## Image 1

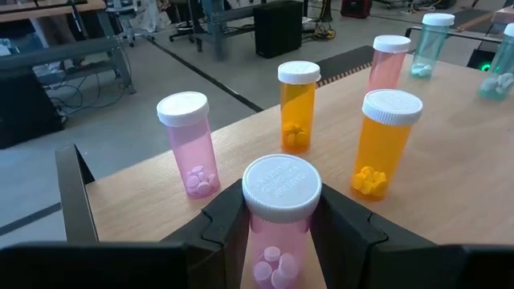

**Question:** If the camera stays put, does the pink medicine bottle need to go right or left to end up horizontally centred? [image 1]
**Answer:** Left.

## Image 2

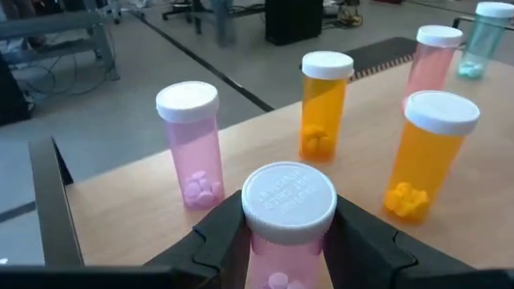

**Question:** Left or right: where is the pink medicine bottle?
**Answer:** Right.

